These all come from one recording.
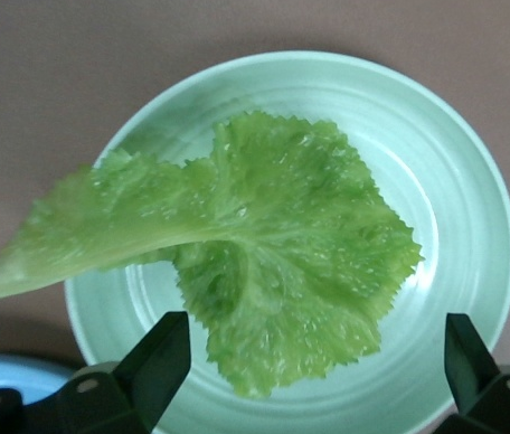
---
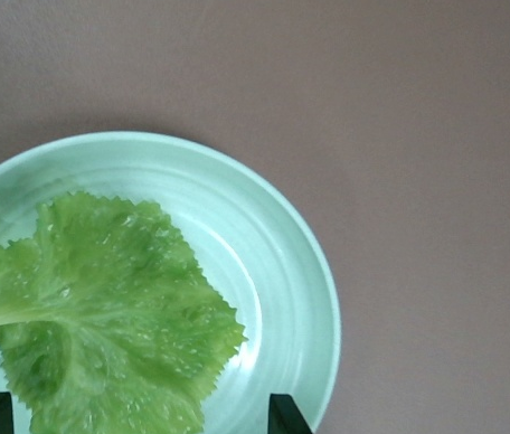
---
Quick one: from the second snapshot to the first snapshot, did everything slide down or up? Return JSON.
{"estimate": "up"}
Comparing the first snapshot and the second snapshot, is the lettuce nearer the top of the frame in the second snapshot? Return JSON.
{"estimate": "no"}
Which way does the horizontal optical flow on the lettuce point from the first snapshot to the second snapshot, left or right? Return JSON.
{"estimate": "left"}
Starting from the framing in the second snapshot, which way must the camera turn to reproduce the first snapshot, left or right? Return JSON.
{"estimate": "left"}
